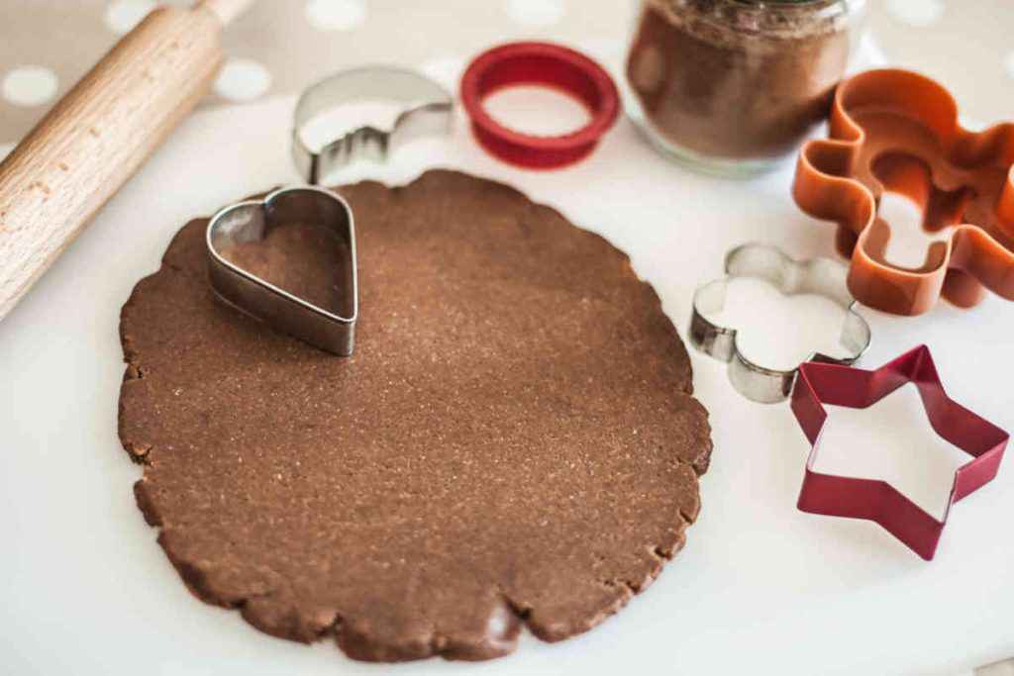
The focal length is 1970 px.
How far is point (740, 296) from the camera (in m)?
0.78
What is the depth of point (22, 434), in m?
0.71
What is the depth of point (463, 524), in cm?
68.8
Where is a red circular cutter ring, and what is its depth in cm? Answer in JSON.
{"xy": [549, 75], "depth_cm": 84.9}
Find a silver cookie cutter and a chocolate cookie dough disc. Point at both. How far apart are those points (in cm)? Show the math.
Silver cookie cutter: pixel (785, 285), depth ≈ 78.1 cm
Chocolate cookie dough disc: pixel (420, 431), depth ≈ 71.1 cm
Gap across the image ≈ 15.2 cm
Depth gap = 78.1 − 71.1 = 7.0 cm
Distance = √(gap across the image² + depth gap²) = √(15.2² + 7.0²) = 16.7 cm
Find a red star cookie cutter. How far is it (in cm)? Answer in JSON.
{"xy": [881, 492], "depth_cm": 70.2}
